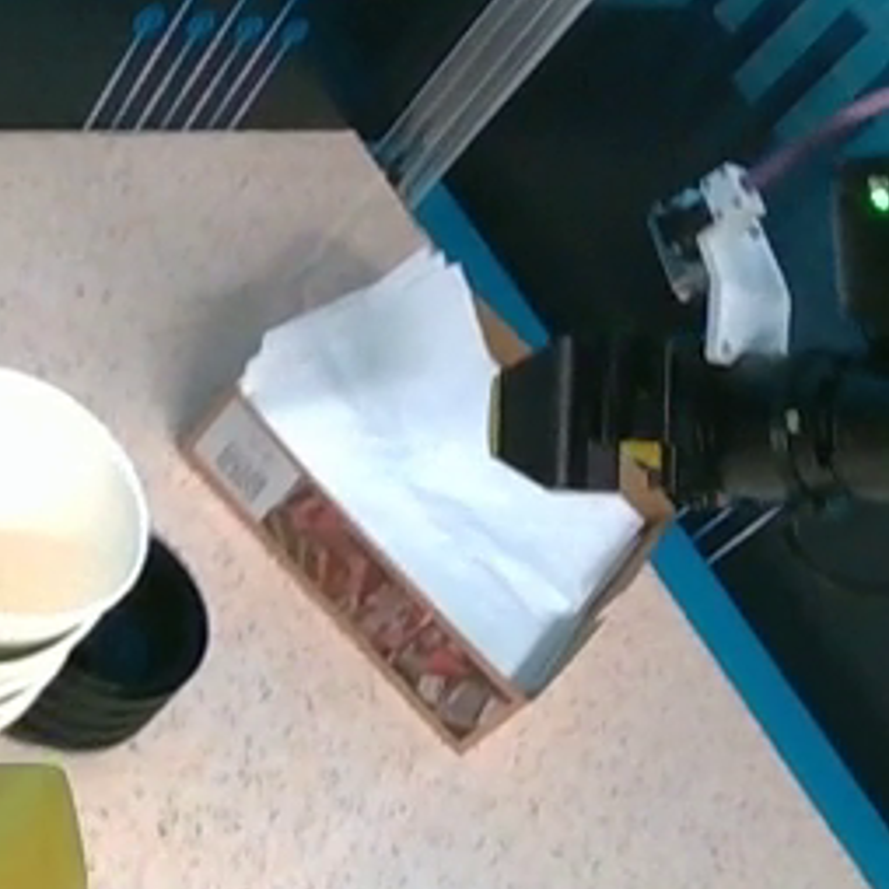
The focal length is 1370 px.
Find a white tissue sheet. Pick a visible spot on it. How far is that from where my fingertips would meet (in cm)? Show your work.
Where the fingertips would meet: at (508, 837), depth ≈ 9.3 cm
White tissue sheet: at (376, 383), depth ≈ 74.6 cm
Ahead = object depth - fingertip depth = 74.6 - 9.3 = 65.3 cm
Right of the fingertips ≈ -6.3 cm
Down from the fingertips ≈ -0.9 cm
Straight-line distance = sqrt(ahead^2 + right^2 + down^2) = sqrt(65.3^2 + (-6.3)^2 + (-0.9)^2) = 65.6 cm
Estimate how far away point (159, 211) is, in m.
0.792
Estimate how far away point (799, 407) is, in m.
0.498
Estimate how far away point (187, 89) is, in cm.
82.1
